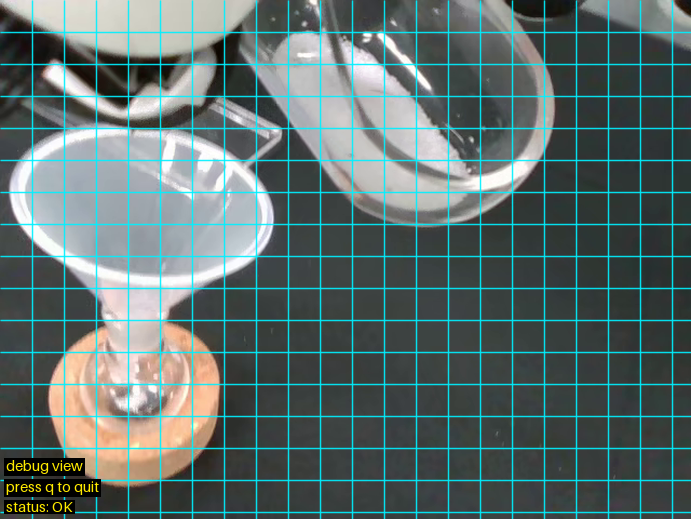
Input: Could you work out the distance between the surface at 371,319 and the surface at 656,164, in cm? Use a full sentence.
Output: A straight line from the surface at 371,319 to the surface at 656,164 would be 32.7 centimeters long.
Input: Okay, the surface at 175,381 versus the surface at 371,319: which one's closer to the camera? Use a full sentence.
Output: Comparing the surface at 175,381 with the surface at 371,319, the nearer to the camera is the surface at 175,381.
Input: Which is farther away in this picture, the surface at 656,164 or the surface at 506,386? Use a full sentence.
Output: Of the surface at 656,164 and the surface at 506,386, the camera is farther from the surface at 656,164.
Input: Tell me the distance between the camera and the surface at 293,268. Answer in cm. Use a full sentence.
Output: Looking through the camera, the surface at 293,268 is about 43.2 centimeters away.
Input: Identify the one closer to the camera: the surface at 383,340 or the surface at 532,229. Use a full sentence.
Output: When the surface at 383,340 and the surface at 532,229 are compared by distance to the camera, the closer is the surface at 383,340.
